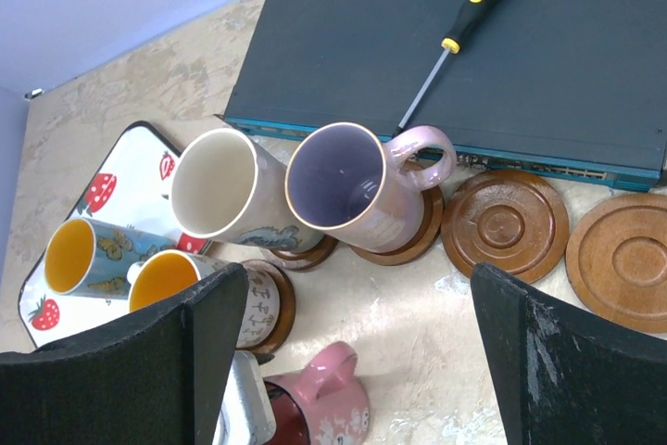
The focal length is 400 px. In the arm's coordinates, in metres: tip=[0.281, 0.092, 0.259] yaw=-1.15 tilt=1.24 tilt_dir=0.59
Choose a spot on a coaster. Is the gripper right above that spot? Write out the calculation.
Coaster: at (504, 229)
Going straight down, the gripper lands at: (480, 320)
Error right in the picture ~ 0.029 m
Error up in the picture ~ 0.078 m
Picture right, in the arm's axes = (cos(yaw), sin(yaw)) = (cos(-1.15), sin(-1.15)) = (0.408, -0.913)
Picture up, in the arm's axes = (-sin(yaw), cos(yaw)) = (0.913, 0.408)
Move = error right * picture right + error up * picture up = 0.029 * (0.408, -0.913) + 0.078 * (0.913, 0.408) = (0.083, 0.005) m
Goal = tip + move = (0.281, 0.092) + (0.083, 0.005) = (0.364, 0.097) m
Distance to move = sqrt(0.083**2 + 0.005**2) = 0.083 m
Lined up (within 0.02 m)? 0.083 >= 0.02, so no
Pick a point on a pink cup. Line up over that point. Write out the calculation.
Pink cup: at (321, 408)
Going straight down, the gripper lands at: (480, 320)
Error right in the picture ~ -0.107 m
Error up in the picture ~ -0.069 m
Picture right, in the arm's axes = (cos(yaw), sin(yaw)) = (cos(-1.15), sin(-1.15)) = (0.408, -0.913)
Picture up, in the arm's axes = (-sin(yaw), cos(yaw)) = (0.913, 0.408)
Move = error right * picture right + error up * picture up = -0.107 * (0.408, -0.913) + (-0.069) * (0.913, 0.408) = (-0.107, 0.070) m
Goal = tip + move = (0.281, 0.092) + (-0.107, 0.070) = (0.174, 0.162) m
Distance to move = sqrt((-0.107)**2 + 0.070**2) = 0.128 m
Lined up before moving (within 0.02 m)? 0.128 >= 0.02, so no
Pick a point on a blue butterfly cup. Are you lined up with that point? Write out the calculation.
Blue butterfly cup: at (94, 247)
Going straight down, the gripper lands at: (480, 320)
Error right in the picture ~ -0.351 m
Error up in the picture ~ 0.072 m
Picture right, in the arm's axes = (cos(yaw), sin(yaw)) = (cos(-1.15), sin(-1.15)) = (0.408, -0.913)
Picture up, in the arm's axes = (-sin(yaw), cos(yaw)) = (0.913, 0.408)
Move = error right * picture right + error up * picture up = -0.351 * (0.408, -0.913) + 0.072 * (0.913, 0.408) = (-0.077, 0.350) m
Goal = tip + move = (0.281, 0.092) + (-0.077, 0.350) = (0.204, 0.442) m
Distance to move = sqrt((-0.077)**2 + 0.350**2) = 0.358 m
Lined up (within 0.02 m)? 0.358 >= 0.02, so no
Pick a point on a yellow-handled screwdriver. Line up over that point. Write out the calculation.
Yellow-handled screwdriver: at (466, 22)
Going straight down, the gripper lands at: (480, 320)
Error right in the picture ~ 0.023 m, after correcting for the viewing angle (in raw pixels, the point is left of the landing spot)
Error up in the picture ~ 0.255 m
Picture right, in the arm's axes = (cos(yaw), sin(yaw)) = (cos(-1.15), sin(-1.15)) = (0.408, -0.913)
Picture up, in the arm's axes = (-sin(yaw), cos(yaw)) = (0.913, 0.408)
Move = error right * picture right + error up * picture up = 0.023 * (0.408, -0.913) + 0.255 * (0.913, 0.408) = (0.242, 0.083) m
Goal = tip + move = (0.281, 0.092) + (0.242, 0.083) = (0.523, 0.175) m
Distance to move = sqrt(0.242**2 + 0.083**2) = 0.256 m
Lined up before moving (within 0.02 m)? 0.256 >= 0.02, so no
